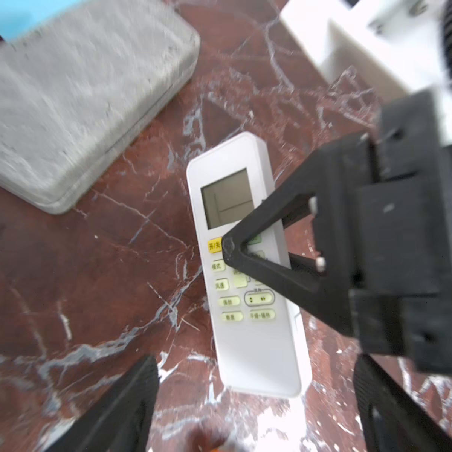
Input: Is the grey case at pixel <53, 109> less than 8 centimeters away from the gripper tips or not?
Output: no
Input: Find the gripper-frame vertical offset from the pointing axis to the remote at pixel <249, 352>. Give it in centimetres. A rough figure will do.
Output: 4 centimeters down
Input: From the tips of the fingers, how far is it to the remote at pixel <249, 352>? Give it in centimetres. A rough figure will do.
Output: roughly 5 centimeters
